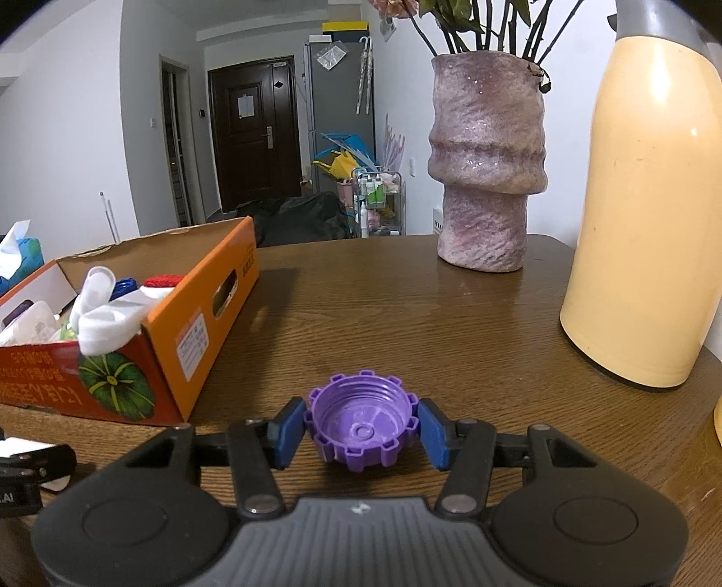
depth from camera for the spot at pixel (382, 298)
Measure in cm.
30.8 centimetres
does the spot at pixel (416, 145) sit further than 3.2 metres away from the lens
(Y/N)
N
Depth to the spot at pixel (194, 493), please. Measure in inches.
2.1 inches
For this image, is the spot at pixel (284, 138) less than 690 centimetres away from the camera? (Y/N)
Y
